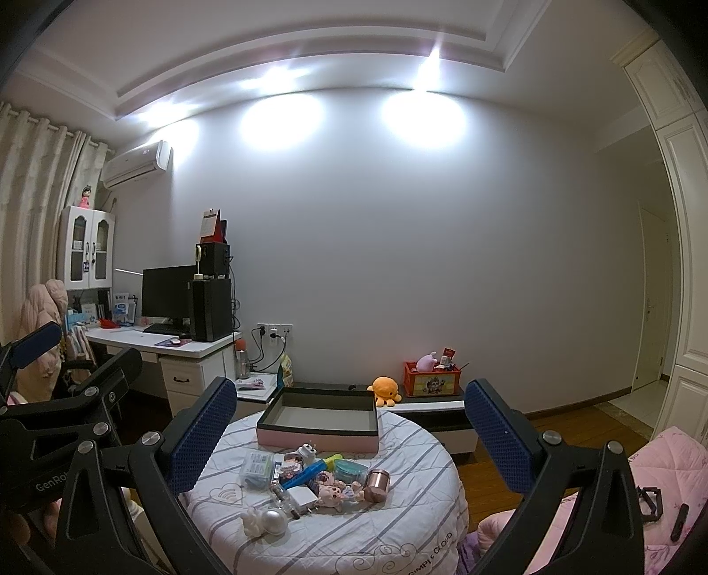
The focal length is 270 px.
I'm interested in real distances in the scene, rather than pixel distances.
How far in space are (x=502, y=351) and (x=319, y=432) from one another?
5.323 ft

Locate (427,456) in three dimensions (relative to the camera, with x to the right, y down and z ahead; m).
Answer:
(0.173, 0.335, 0.511)

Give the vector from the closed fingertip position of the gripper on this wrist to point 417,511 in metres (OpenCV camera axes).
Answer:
(0.114, 0.311, 0.219)

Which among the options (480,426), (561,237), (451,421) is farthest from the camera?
(561,237)

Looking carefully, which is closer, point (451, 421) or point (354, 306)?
point (451, 421)

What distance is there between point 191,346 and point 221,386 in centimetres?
146.7

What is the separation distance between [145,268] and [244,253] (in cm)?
97.8

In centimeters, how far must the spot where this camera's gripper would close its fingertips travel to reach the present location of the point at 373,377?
167.6

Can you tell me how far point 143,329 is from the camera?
162.7 cm

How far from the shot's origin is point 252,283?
1.729m

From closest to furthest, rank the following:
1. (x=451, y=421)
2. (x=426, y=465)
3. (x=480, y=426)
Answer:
1. (x=480, y=426)
2. (x=426, y=465)
3. (x=451, y=421)

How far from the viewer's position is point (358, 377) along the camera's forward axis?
5.712 ft

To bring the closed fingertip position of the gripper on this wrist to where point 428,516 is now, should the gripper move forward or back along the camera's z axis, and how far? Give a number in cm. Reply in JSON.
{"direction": "forward", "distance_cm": 20.3}

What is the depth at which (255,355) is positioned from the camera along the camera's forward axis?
68.94 inches

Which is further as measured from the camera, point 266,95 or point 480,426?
point 266,95

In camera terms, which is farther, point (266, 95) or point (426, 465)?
point (266, 95)

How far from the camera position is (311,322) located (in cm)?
172.8

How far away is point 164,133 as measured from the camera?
169.3 cm

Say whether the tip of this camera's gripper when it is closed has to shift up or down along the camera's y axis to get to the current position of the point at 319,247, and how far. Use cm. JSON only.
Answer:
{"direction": "up", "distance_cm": 39.0}

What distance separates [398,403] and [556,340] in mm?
1384

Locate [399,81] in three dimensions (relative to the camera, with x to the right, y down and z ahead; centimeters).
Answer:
(38.0, -164.0, 149.4)

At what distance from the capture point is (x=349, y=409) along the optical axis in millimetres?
758

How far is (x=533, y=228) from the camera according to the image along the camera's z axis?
5.300ft

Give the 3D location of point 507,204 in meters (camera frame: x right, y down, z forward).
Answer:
(1.135, -0.706, 1.613)

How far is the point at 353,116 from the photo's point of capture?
1614mm

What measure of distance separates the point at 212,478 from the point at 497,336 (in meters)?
1.824

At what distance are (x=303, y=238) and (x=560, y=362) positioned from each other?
86.02 inches
